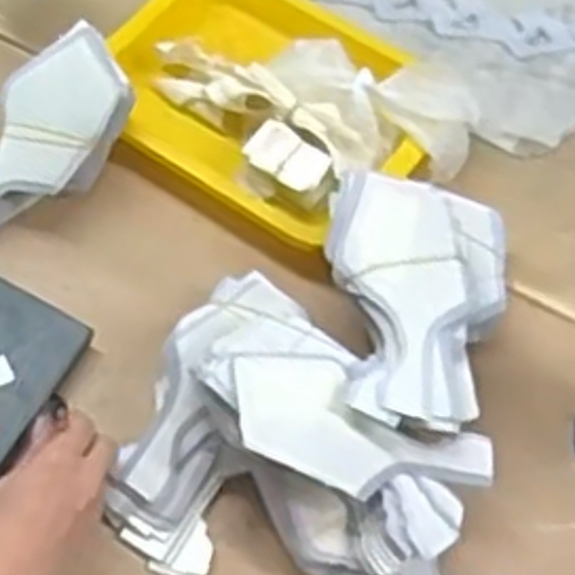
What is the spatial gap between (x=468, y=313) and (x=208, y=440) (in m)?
0.186

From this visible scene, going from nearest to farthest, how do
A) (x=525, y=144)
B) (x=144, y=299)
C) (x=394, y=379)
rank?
(x=394, y=379), (x=144, y=299), (x=525, y=144)

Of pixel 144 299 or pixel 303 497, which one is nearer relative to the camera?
pixel 303 497

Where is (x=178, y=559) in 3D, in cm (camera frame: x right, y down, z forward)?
(-6.9, 17.0, 76.6)

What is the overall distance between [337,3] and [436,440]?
16.29 inches

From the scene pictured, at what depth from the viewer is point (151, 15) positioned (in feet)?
3.135

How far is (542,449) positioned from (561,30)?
364 millimetres

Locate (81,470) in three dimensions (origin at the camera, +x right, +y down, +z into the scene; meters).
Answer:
(-0.123, 0.109, 0.716)

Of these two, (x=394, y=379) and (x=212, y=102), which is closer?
(x=394, y=379)

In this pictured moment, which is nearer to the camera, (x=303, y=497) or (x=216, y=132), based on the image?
(x=303, y=497)

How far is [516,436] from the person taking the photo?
82.7 centimetres

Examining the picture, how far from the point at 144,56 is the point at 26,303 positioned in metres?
0.239

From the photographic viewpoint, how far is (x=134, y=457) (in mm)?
769

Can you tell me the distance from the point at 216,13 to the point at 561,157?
29.7 cm

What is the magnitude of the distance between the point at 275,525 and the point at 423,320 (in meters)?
0.159

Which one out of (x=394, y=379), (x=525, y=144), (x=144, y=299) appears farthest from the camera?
(x=525, y=144)

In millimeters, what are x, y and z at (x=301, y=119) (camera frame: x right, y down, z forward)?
(10, -124, 883)

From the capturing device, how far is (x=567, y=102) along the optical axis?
0.965 metres

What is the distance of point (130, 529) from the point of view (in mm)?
770

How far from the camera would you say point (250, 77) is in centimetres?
89.4

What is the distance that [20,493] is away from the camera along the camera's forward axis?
0.709 metres

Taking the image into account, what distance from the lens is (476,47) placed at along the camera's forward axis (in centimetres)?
97.9

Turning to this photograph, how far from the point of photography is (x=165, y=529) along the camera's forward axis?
0.771m
